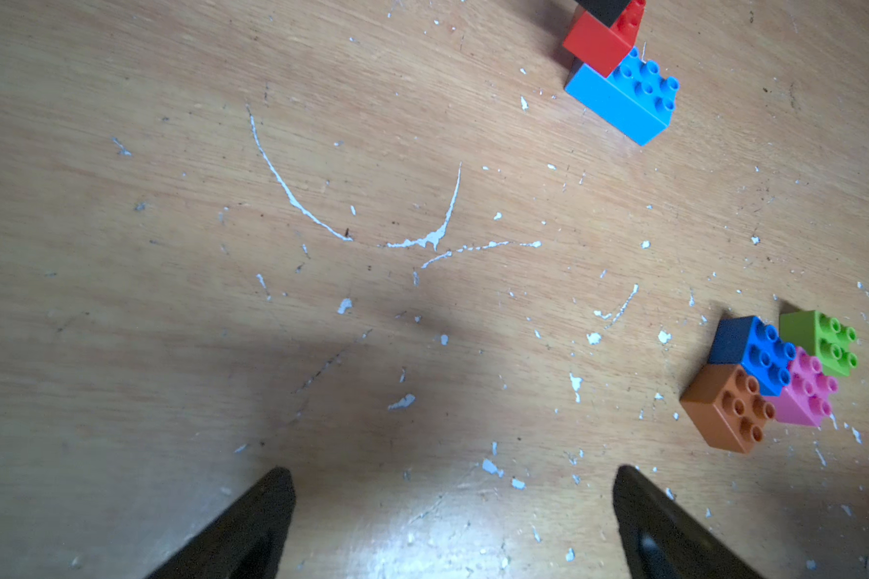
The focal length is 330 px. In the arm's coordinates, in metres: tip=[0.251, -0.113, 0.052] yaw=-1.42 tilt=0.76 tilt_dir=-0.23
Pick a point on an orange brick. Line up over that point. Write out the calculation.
Orange brick: at (729, 411)
Going straight down, the gripper lands at: (408, 448)
Error right in the picture: about 0.163 m
Error up in the picture: about 0.010 m
Picture right, in the arm's axes = (cos(yaw), sin(yaw)) = (cos(-1.42), sin(-1.42)) = (0.150, -0.989)
Picture up, in the arm's axes = (-sin(yaw), cos(yaw)) = (0.989, 0.150)
Move = error right * picture right + error up * picture up = 0.163 * (0.150, -0.989) + 0.010 * (0.989, 0.150) = (0.034, -0.160) m
Target = tip + move = (0.251, -0.113) + (0.034, -0.160) = (0.285, -0.273) m
Distance to move = sqrt(0.034^2 + (-0.160)^2) = 0.164 m
Lined up to begin with (within 0.02 m)? 0.164 >= 0.02, so no
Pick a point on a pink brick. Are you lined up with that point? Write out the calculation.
Pink brick: at (800, 403)
Going straight down, the gripper lands at: (408, 448)
Error right in the picture: about 0.226 m
Error up in the picture: about 0.011 m
Picture right, in the arm's axes = (cos(yaw), sin(yaw)) = (cos(-1.42), sin(-1.42)) = (0.150, -0.989)
Picture up, in the arm's axes = (-sin(yaw), cos(yaw)) = (0.989, 0.150)
Move = error right * picture right + error up * picture up = 0.226 * (0.150, -0.989) + 0.011 * (0.989, 0.150) = (0.045, -0.222) m
Target = tip + move = (0.251, -0.113) + (0.045, -0.222) = (0.296, -0.335) m
Distance to move = sqrt(0.045^2 + (-0.222)^2) = 0.227 m
Lined up (within 0.02 m)? 0.227 >= 0.02, so no
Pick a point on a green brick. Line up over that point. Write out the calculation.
Green brick: at (813, 330)
Going straight down, the gripper lands at: (408, 448)
Error right in the picture: about 0.255 m
Error up in the picture: about 0.052 m
Picture right, in the arm's axes = (cos(yaw), sin(yaw)) = (cos(-1.42), sin(-1.42)) = (0.150, -0.989)
Picture up, in the arm's axes = (-sin(yaw), cos(yaw)) = (0.989, 0.150)
Move = error right * picture right + error up * picture up = 0.255 * (0.150, -0.989) + 0.052 * (0.989, 0.150) = (0.090, -0.244) m
Target = tip + move = (0.251, -0.113) + (0.090, -0.244) = (0.341, -0.357) m
Distance to move = sqrt(0.090^2 + (-0.244)^2) = 0.260 m
Lined up to begin with (within 0.02 m)? 0.260 >= 0.02, so no
